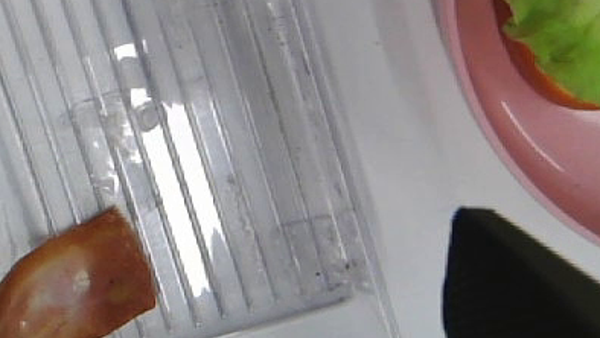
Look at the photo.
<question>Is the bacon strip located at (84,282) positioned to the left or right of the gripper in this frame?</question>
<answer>left</answer>
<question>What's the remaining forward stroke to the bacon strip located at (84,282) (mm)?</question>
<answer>143</answer>
